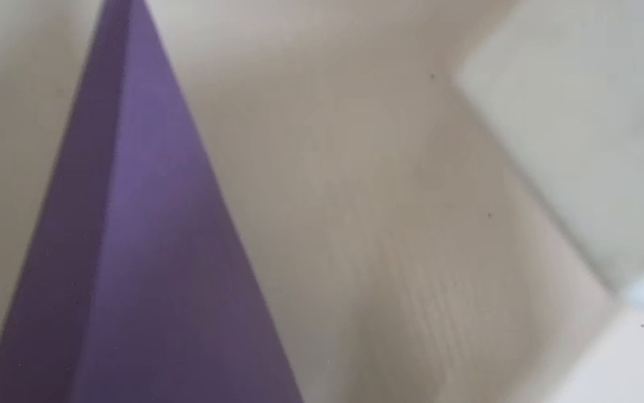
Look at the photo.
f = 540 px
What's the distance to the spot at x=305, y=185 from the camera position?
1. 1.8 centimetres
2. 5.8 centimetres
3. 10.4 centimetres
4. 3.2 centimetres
3
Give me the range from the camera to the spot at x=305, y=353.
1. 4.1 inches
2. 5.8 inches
1
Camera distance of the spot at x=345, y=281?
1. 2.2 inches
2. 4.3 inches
2
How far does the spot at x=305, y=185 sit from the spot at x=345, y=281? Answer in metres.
0.020 metres
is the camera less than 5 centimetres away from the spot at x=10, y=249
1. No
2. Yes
1
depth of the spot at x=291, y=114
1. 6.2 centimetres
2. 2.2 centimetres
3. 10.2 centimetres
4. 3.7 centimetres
3
